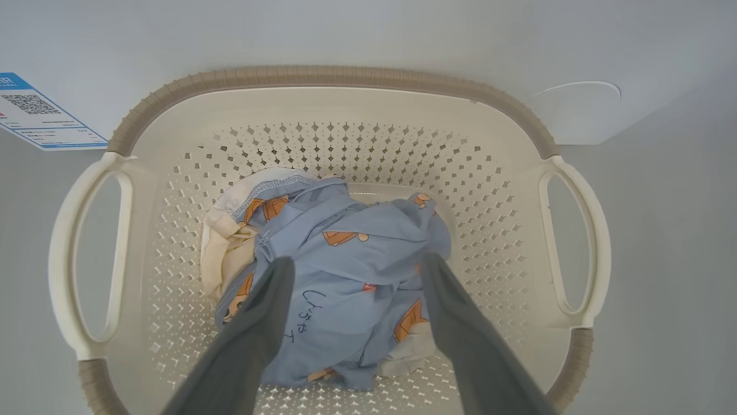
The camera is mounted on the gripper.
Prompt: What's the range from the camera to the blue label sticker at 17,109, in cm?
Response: 21.6

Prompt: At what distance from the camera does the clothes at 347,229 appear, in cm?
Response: 24.3

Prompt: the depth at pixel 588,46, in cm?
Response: 20.6

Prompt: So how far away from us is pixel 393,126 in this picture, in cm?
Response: 25.4

